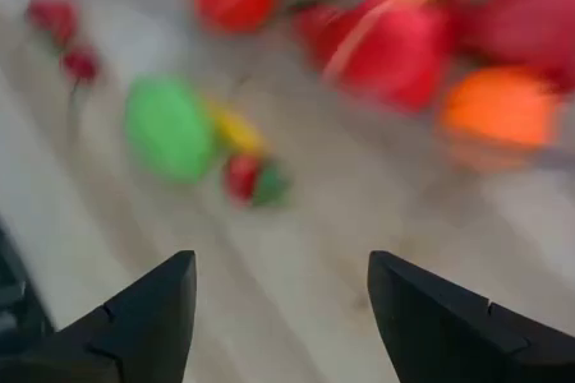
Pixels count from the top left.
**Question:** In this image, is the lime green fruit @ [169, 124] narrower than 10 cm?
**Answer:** Yes

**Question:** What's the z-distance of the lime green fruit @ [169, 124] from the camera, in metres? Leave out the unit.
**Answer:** 0.232

